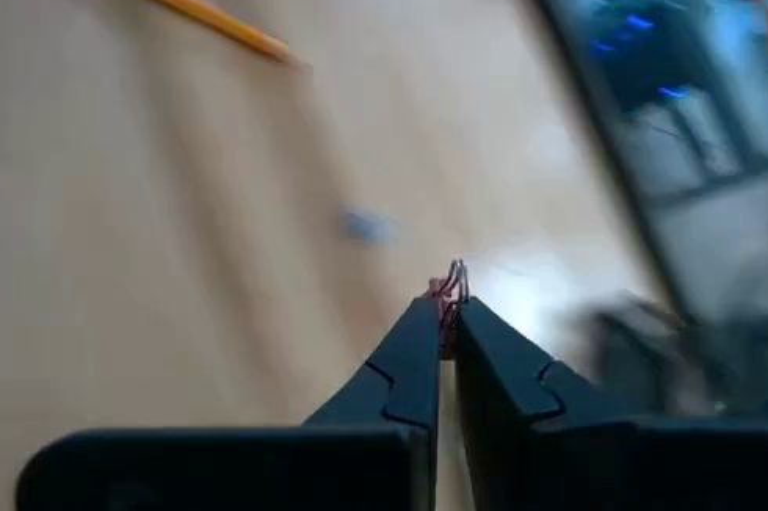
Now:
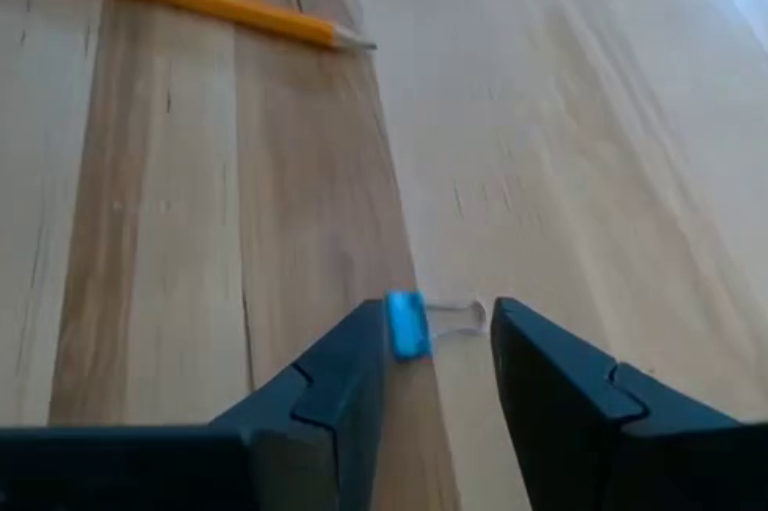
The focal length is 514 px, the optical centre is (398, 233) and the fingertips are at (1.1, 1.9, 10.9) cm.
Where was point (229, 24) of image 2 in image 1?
[210, 28]
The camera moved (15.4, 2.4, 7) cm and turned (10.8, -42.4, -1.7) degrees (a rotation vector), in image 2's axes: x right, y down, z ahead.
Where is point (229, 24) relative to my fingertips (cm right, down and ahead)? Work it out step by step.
Same point in image 1: (210, 28)
Lens distortion: small
Without the rotation = (210, 28) rotated by (-10.8, 42.4, 1.7) degrees = (614, 135)
Shift in x = 614 - 229 = 385 px
Pixels from centre = 614 - 398 = 216 px
Depth = (focal length * move right - pixels from centre * move ahead) / shift = (514 * 15.4 - 216 * 7) / 385 = (7915.6 - 1512) / 385 = 6403.6 / 385 = 16.6 cm
Right of the camera = (x - centre x) * depth / focal length = (229 - 398) * 16.6 / 514 = -5.5 cm
Down from the camera = (y - centre y) * depth / focal length = (24 - 233) * 16.6 / 514 = -6.7 cm
Offset = (right, down, depth) - fingertips = (-5.5, -6.7, 16.6) - (1.1, 1.9, 10.9) = (-6.6, -8.6, 5.7) cm
Between the fingers? no
